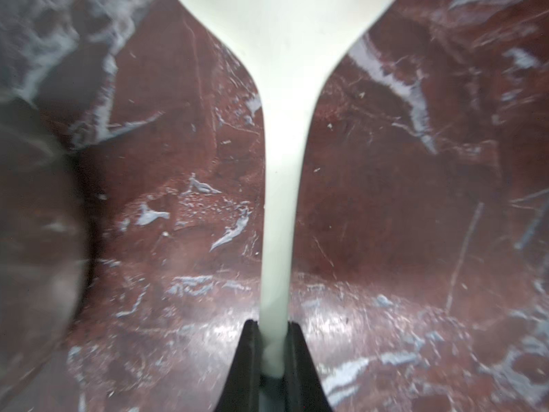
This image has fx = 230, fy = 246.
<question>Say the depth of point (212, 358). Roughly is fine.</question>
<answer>Estimated at 16 cm.</answer>
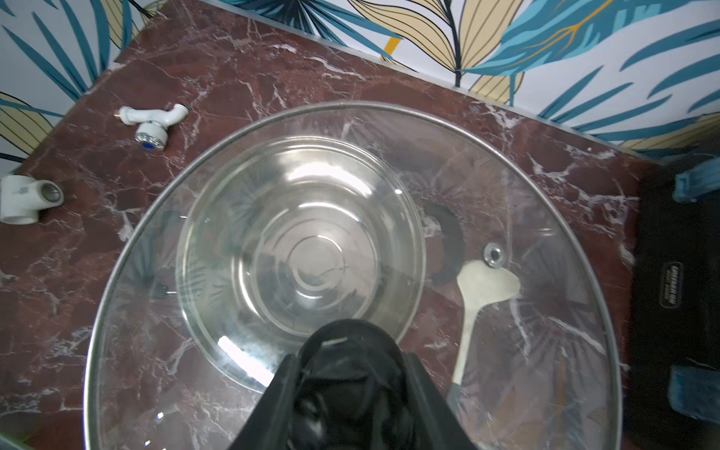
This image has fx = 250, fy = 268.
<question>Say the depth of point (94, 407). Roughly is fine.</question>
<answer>Estimated at 10 cm.</answer>
